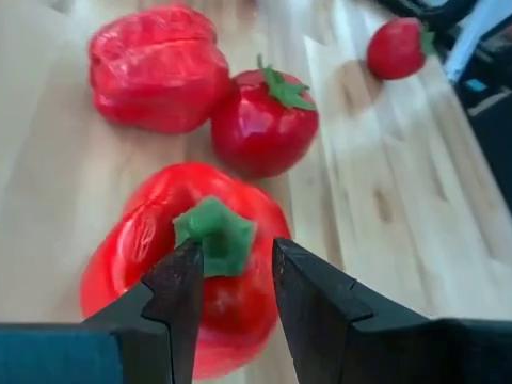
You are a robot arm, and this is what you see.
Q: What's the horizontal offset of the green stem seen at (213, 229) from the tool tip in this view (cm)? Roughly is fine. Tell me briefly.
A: Around 1cm to the left.
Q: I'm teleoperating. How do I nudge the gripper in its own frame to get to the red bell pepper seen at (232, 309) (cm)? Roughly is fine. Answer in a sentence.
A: The red bell pepper seen at (232, 309) is 0cm to the left, 2cm down and 0cm back.
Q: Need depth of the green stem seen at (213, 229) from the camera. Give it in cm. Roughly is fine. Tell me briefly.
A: 11cm, roughly.
